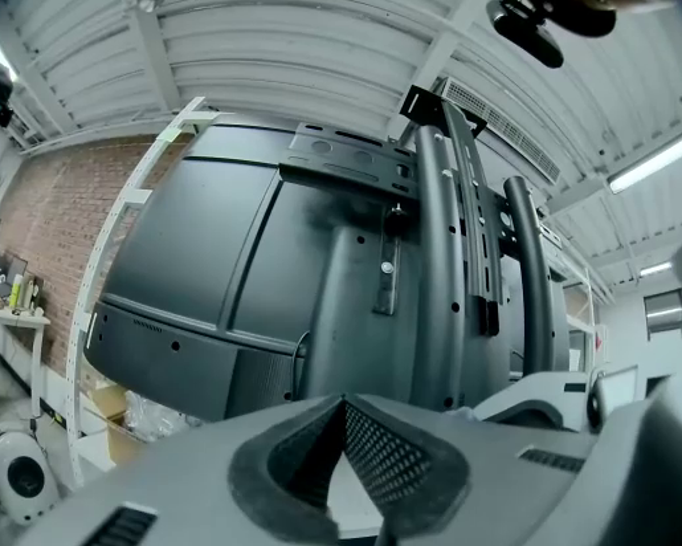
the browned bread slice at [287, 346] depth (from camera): No browned bread slice visible
